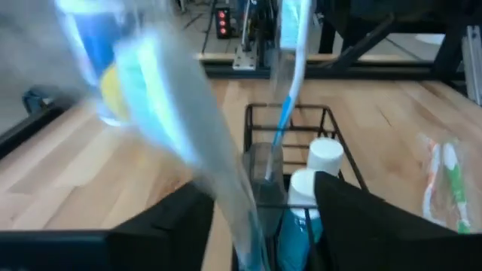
Input: Give the lateral move that would center the gripper on the toothbrush at 450,161. Write numbers in words.
Output: twenty-five centimetres right
Input: How far forward must the end effector still travel before its fingertips come level with the white cap at 325,156? Write numbers in words.
Output: five centimetres
Input: Is the white cap at 325,156 left or right of the gripper, and by how much? Write numbers in words.
Output: four centimetres right
Input: How far forward must the end effector still travel before its fingertips come level with the toothbrush at 450,161? Write numbers in words.
Output: eighteen centimetres
